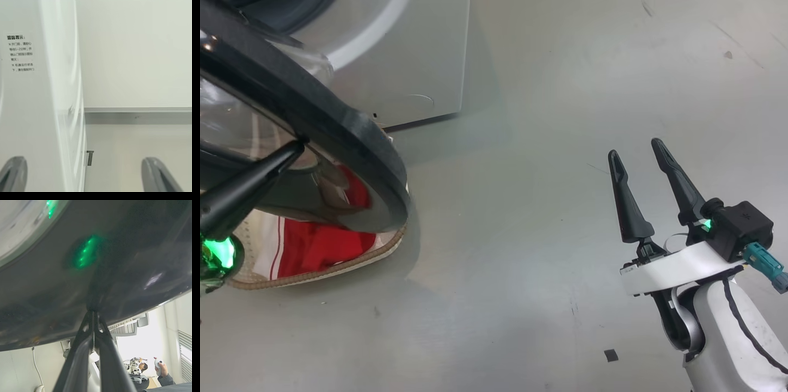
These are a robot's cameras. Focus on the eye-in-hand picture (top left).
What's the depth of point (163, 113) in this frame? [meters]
Roughly 1.159 meters from the viewpoint.

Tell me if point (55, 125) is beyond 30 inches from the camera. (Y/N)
N

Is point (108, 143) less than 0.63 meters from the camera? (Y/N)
N

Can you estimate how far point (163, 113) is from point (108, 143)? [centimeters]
It's about 29.6 centimeters.

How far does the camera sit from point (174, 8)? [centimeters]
I'd estimate 89.0 centimeters.

